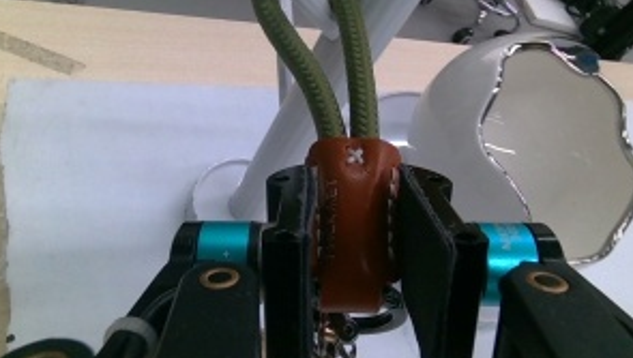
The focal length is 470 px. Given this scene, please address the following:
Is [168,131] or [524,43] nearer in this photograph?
[524,43]

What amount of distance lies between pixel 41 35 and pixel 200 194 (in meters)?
0.15

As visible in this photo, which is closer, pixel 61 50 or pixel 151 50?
pixel 61 50

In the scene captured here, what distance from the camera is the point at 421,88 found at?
0.40 m

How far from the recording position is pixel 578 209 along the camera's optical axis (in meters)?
0.28

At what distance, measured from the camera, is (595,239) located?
10.32 inches

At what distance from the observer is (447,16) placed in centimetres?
178.8

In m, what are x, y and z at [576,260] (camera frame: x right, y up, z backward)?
(0.131, -0.041, -0.236)

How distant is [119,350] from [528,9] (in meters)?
2.22

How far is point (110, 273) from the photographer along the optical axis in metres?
0.21

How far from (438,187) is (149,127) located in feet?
0.66

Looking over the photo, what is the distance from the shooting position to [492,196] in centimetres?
21.9

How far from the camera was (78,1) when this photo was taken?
3.626 feet

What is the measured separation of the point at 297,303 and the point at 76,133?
20.4 cm

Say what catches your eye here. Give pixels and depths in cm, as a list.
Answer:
- key fob [352,234]: 9.9 cm

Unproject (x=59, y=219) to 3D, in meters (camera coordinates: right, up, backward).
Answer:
(-0.120, -0.019, -0.213)

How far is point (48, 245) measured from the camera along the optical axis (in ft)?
0.68

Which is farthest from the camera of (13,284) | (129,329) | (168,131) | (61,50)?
(61,50)
